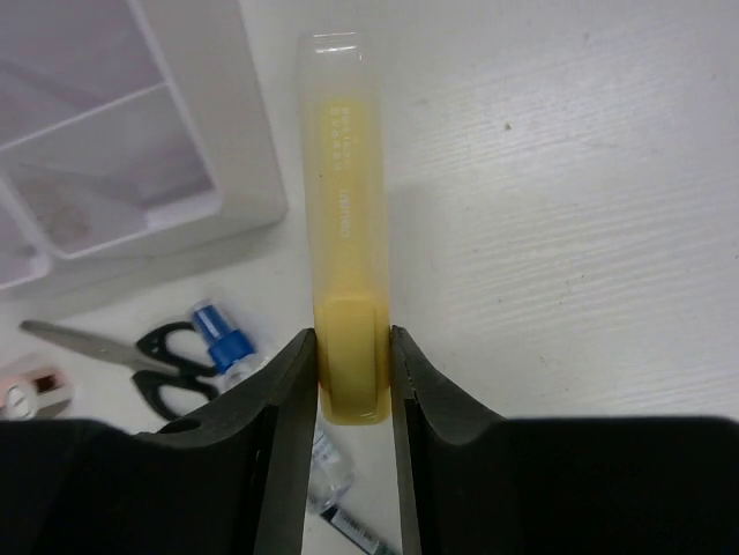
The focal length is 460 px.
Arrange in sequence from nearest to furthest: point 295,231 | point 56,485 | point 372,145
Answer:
1. point 56,485
2. point 372,145
3. point 295,231

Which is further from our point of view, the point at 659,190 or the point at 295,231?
the point at 295,231

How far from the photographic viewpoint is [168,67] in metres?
0.168

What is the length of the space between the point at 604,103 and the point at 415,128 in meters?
0.094

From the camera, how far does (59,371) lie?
0.304 meters

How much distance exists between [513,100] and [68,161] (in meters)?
0.219

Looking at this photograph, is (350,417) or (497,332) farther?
(497,332)

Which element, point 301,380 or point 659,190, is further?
point 659,190

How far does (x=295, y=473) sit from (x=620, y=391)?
196 millimetres

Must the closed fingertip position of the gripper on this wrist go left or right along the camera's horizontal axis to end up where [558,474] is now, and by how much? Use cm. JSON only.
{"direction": "right", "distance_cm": 1.8}

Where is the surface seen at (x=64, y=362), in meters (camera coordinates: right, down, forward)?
(-0.207, 0.055, 0.303)

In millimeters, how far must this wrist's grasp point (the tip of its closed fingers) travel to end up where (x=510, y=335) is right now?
120

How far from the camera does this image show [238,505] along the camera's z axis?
59 mm

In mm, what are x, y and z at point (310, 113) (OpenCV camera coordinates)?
(-17, -47, 129)

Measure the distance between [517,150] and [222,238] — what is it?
17.3 centimetres

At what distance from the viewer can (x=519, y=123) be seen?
9.10 inches

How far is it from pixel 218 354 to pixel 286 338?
0.127 ft

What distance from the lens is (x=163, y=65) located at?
16.6 centimetres

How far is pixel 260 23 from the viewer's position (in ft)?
0.844

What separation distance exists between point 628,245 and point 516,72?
0.340 ft

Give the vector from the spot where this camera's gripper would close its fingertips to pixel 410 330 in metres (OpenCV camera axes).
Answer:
(0.026, 0.008, 0.102)

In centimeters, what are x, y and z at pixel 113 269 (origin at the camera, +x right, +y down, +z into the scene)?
(-15.2, -0.6, 26.6)

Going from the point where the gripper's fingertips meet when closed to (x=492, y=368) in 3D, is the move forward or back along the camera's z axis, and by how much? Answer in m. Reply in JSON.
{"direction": "forward", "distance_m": 0.093}

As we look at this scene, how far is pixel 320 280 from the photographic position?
0.136m

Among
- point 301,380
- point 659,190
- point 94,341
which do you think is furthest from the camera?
point 94,341

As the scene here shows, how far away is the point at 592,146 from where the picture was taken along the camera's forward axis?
8.84 inches

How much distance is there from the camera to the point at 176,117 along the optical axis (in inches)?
7.83
